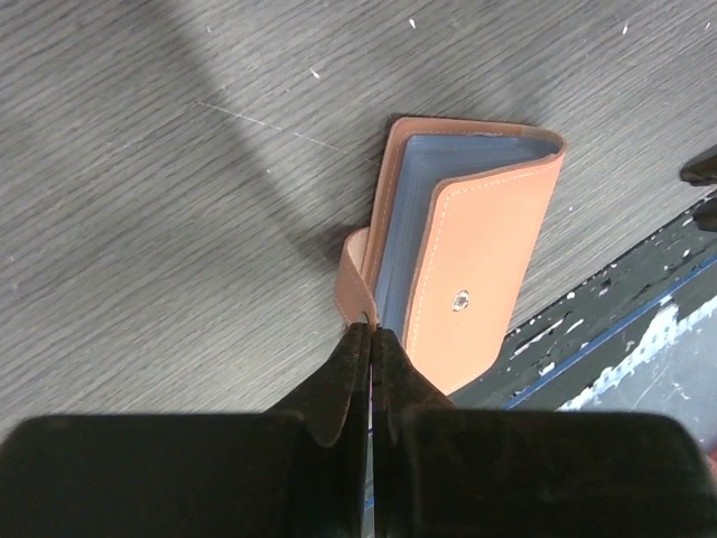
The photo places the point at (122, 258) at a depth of 15.2 cm.
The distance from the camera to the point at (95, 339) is 16.4 cm.
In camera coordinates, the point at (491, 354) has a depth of 21.4 cm.
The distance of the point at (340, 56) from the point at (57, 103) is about 7.7 cm.
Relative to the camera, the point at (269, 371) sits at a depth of 20.4 cm.
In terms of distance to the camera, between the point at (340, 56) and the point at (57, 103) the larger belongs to the point at (340, 56).
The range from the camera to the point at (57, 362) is 16.3 cm.
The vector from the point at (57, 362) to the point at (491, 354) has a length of 16.7 cm.
